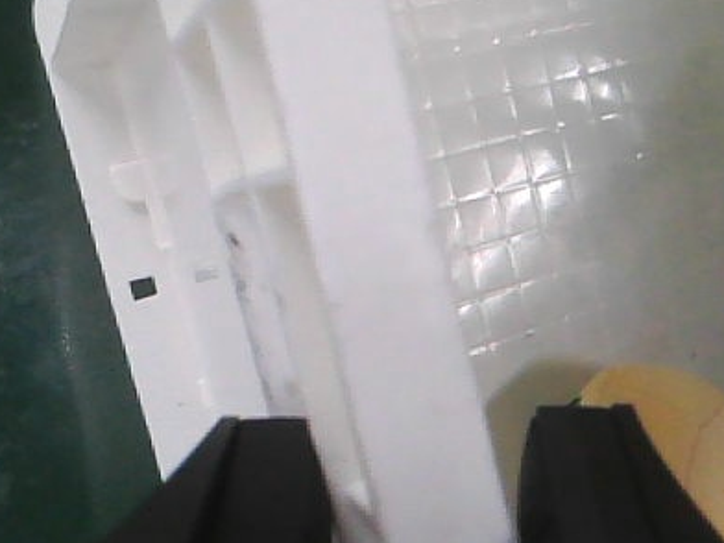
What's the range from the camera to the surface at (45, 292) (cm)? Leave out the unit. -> 37.6
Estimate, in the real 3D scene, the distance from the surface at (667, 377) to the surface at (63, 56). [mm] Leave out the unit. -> 248
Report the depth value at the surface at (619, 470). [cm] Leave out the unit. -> 9.0
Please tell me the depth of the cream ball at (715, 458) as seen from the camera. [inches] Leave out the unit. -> 12.3
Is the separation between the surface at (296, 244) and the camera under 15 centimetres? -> Yep
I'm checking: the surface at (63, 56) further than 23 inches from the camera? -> Nope
